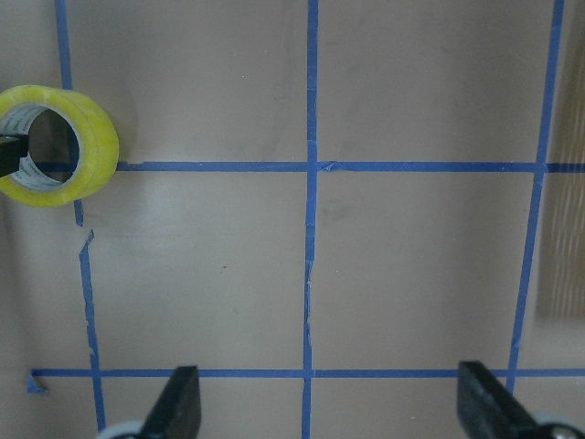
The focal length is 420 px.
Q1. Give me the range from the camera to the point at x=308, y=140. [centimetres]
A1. roughly 43 centimetres

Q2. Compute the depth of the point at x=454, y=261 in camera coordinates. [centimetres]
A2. roughly 46 centimetres

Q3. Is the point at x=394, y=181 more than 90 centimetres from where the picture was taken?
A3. no

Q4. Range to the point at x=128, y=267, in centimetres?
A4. roughly 46 centimetres

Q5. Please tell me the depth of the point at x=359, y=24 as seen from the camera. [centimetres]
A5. roughly 40 centimetres

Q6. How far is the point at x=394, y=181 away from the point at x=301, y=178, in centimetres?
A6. roughly 10 centimetres

